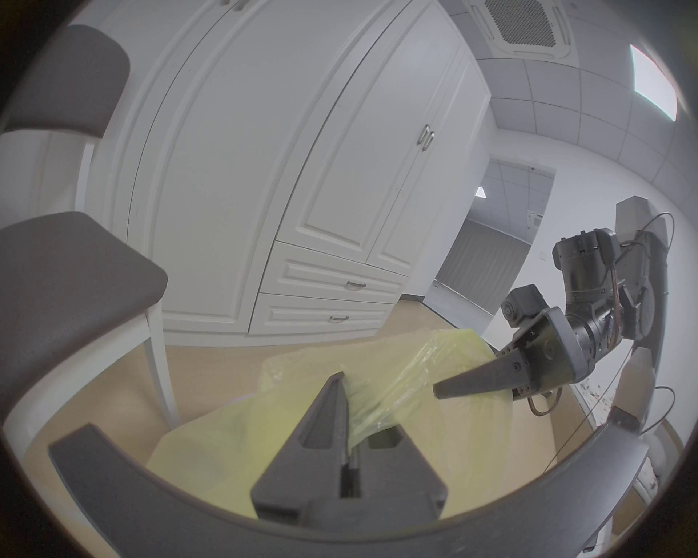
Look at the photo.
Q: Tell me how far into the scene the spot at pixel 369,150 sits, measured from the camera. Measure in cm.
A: 54.5 centimetres
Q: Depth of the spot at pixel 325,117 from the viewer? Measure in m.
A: 0.422 metres
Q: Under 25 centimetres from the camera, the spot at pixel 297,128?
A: nope
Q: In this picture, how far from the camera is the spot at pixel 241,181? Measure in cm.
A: 39.9 centimetres
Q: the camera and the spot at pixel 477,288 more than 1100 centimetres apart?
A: nope
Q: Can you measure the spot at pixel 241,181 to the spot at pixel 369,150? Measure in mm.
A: 406 millimetres
